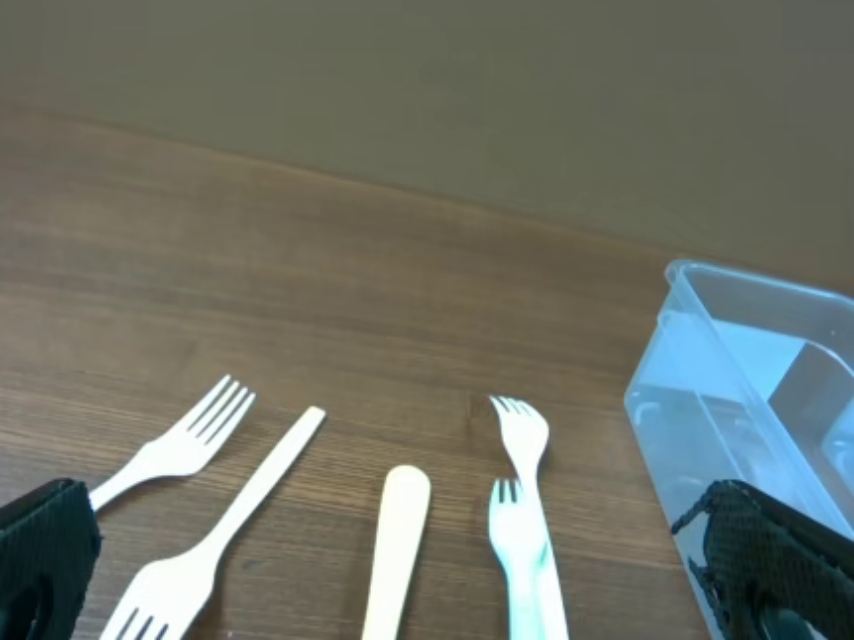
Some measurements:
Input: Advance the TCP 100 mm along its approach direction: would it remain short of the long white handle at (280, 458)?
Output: Yes.
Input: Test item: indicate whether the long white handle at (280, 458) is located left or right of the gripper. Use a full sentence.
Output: Compared with the jaws, the long white handle at (280, 458) is off to the left.
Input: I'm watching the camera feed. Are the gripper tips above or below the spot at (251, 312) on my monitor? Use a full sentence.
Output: The gripper tips appear below the spot at (251, 312) in the frame.
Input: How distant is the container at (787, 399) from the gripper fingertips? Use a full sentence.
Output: From the fingertips, the distance to the container at (787, 399) comes to 40.8 cm.
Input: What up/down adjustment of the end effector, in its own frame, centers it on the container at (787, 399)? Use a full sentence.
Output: In the end effector's frame, the vertical correction needed to align with the container at (787, 399) is 17.7 cm down.
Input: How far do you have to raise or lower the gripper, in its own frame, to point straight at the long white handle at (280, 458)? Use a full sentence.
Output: For the arm to point straight at the long white handle at (280, 458), its up/down shift in the gripper's own frame is 14.1 cm down.
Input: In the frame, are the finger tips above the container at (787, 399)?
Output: No.
